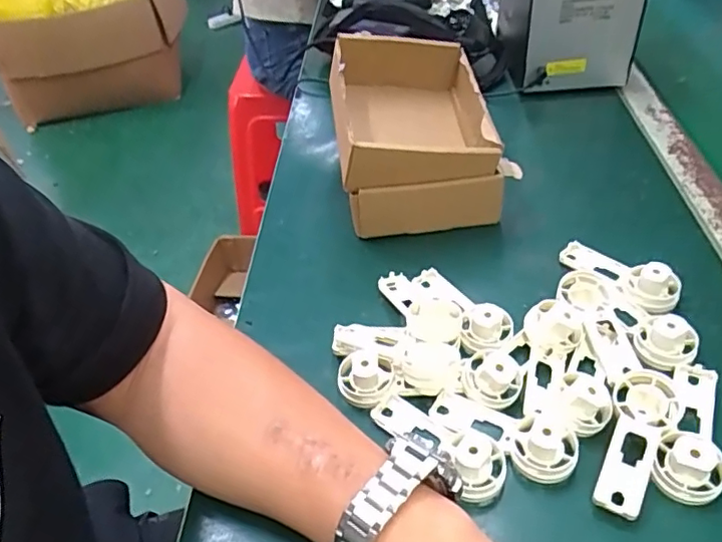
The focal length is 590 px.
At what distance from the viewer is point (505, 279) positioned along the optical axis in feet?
1.626

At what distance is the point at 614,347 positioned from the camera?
413 millimetres

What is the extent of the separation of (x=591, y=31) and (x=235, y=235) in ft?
3.423

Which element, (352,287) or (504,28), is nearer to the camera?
(352,287)

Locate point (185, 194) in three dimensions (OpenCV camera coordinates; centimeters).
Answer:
(-53.3, -23.2, 177.9)

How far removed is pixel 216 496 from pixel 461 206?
1.021ft

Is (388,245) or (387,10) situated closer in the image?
(388,245)

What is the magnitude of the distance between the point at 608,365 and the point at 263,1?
3.449 ft

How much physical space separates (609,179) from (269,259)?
0.333 metres

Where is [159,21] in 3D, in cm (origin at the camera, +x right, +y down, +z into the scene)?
(-73.1, -90.6, 213.3)

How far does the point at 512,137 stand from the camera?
646mm

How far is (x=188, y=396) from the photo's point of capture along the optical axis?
0.347 metres

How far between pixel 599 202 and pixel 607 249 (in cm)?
6.7

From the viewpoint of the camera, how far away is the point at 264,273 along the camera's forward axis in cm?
51.6

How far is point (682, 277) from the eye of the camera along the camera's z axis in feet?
1.520

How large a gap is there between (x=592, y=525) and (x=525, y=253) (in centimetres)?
24.0

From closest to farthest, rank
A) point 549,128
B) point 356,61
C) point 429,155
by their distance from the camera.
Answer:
1. point 429,155
2. point 356,61
3. point 549,128

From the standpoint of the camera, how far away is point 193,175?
1.794m

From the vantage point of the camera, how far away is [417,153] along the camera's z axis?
18.81 inches

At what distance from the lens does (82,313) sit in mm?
318

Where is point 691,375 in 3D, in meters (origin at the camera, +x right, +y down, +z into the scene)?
(0.221, 0.070, 0.393)

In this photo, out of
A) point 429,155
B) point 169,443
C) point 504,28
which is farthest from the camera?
point 504,28

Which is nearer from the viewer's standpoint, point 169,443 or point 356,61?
point 169,443
